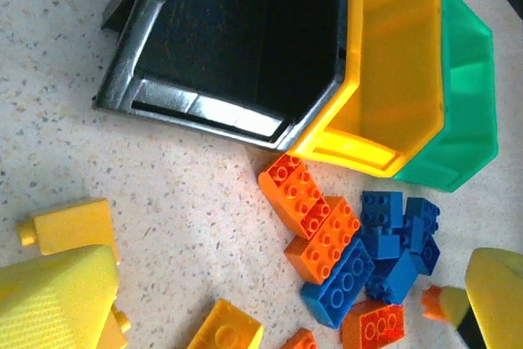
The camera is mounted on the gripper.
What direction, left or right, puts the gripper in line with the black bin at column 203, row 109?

Left, I think.

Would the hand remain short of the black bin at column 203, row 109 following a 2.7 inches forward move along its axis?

Yes

